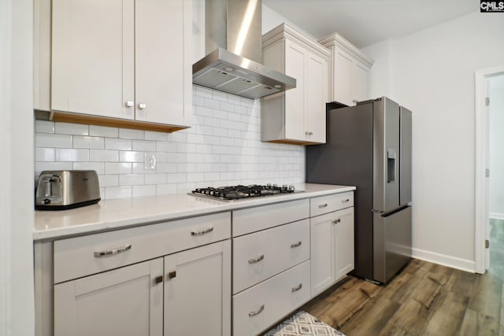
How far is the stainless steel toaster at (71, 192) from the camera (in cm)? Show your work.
Endpoints: (35, 191), (100, 189)
Physical span ≈ 30.7 cm
Apparent span = √((100 - 35)² + (191 - 189)²) = 65 px
Focal length ≈ 240 px
Depth = focal length · physical span / apparent span = 240 · 30.7 / 65 = 113.4 cm
